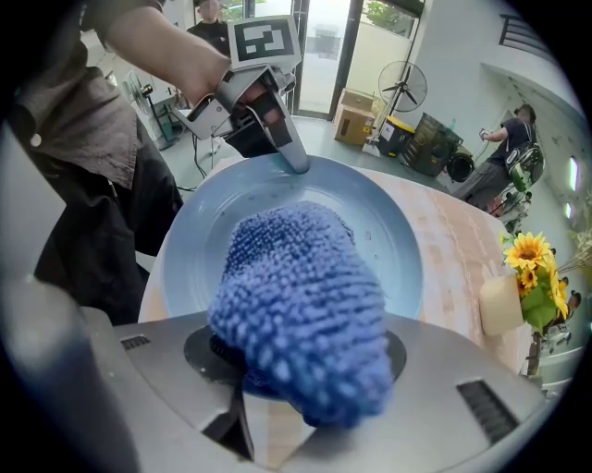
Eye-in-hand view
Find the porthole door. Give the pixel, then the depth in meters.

This photo doesn't show any porthole door.

